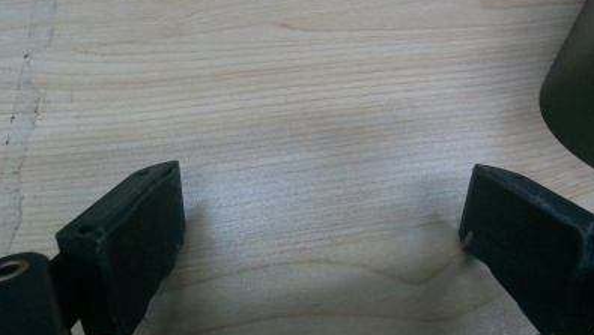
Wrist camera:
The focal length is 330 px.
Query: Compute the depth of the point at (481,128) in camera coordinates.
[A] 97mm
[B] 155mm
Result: B
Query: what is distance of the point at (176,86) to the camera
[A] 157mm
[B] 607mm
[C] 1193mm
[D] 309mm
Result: A
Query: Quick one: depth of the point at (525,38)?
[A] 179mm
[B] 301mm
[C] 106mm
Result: A
